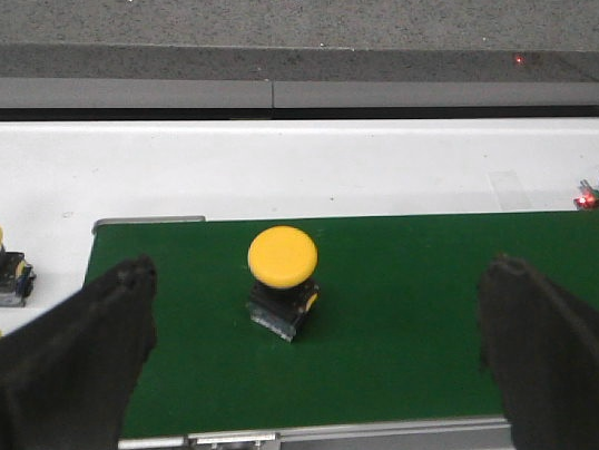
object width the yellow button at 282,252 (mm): 39
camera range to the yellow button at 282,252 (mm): 314
